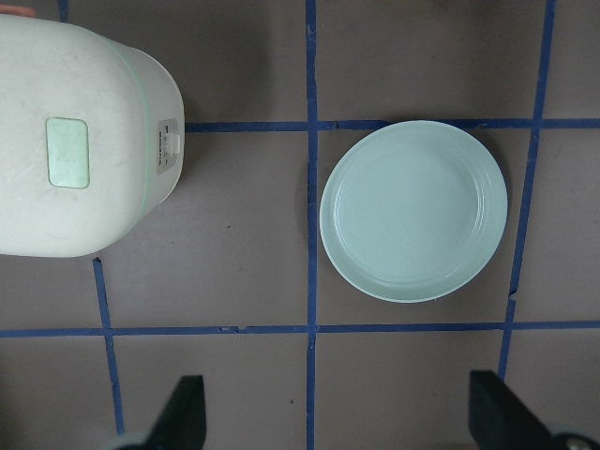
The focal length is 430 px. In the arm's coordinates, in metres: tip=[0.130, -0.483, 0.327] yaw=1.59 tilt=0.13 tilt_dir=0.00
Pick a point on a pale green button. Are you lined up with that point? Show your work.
Pale green button: pixel (66, 133)
Where the gripper would land: (313, 212)
Error right in the image ~ -0.162 m
Error up in the image ~ 0.093 m
Image right, in the arm's axes = (cos(yaw), sin(yaw)) = (cos(1.59), sin(1.59)) = (-0.019, 1.000)
Image up, in the arm's axes = (-sin(yaw), cos(yaw)) = (-1.000, -0.019)
Move = error right * image right + error up * image up = -0.162 * (-0.019, 1.000) + 0.093 * (-1.000, -0.019) = (-0.090, -0.164) m
New position = tip + move = (0.130, -0.483) + (-0.090, -0.164) = (0.040, -0.647) m
Distance to move = sqrt((-0.090)**2 + (-0.164)**2) = 0.187 m
Lined up (within 0.02 m)? 0.187 >= 0.02, so no
